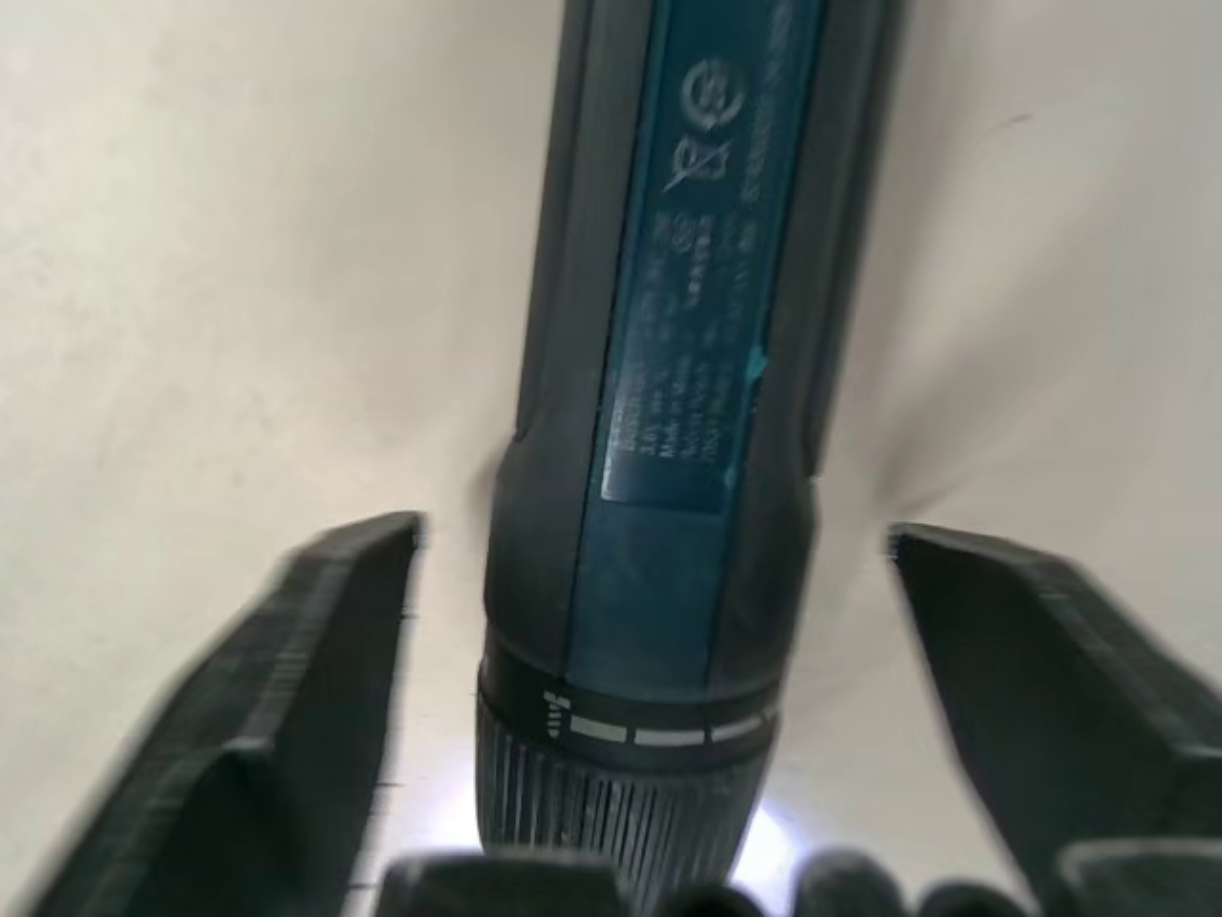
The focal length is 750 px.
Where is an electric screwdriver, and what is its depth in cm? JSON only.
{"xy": [715, 123], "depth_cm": 6.6}
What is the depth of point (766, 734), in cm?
9.1
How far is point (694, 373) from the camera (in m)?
0.07
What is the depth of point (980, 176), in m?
0.09
